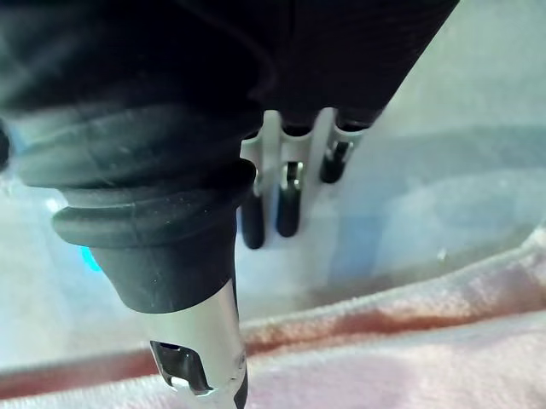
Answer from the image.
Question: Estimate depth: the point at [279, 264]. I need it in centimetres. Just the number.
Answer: 13.2

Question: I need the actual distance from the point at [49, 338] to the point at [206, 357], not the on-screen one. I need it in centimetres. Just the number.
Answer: 9.7

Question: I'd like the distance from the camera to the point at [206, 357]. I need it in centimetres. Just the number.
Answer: 7.5

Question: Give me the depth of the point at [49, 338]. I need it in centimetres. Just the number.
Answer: 12.0

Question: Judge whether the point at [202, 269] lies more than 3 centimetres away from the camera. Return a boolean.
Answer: true

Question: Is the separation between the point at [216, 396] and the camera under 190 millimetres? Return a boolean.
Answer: true

